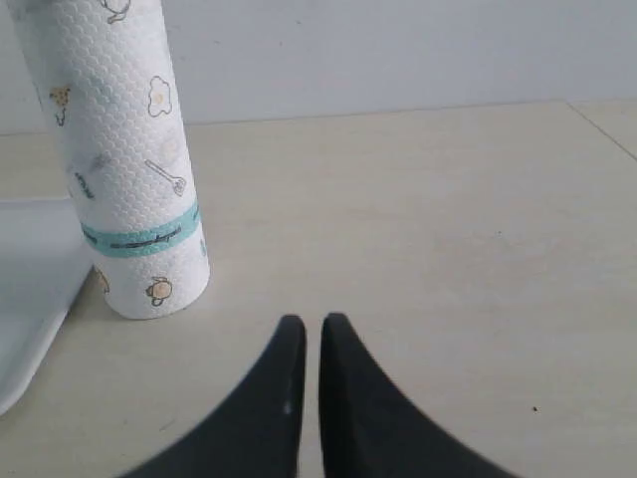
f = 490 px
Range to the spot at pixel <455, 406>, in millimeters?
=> The depth is 299 millimeters.
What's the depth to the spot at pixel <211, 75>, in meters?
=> I'd say 0.640 meters.
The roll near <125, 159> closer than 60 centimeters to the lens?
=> yep
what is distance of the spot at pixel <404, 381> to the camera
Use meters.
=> Around 0.315 meters.
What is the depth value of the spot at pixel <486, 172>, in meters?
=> 0.528 meters from the camera.
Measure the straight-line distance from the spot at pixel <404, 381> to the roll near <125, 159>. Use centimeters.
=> That's roughly 22.4 centimeters.
